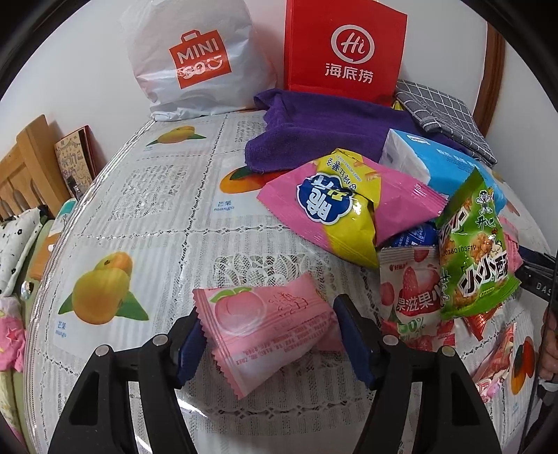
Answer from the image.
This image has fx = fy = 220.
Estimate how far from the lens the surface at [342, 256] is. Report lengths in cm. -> About 13.3 cm
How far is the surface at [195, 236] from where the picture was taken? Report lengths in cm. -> About 15.1 cm
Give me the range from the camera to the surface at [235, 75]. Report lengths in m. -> About 0.269 m
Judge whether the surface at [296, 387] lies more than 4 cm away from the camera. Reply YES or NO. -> YES
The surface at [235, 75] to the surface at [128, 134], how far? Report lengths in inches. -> About 15.5 in
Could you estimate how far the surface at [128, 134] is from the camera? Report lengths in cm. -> About 44.5 cm
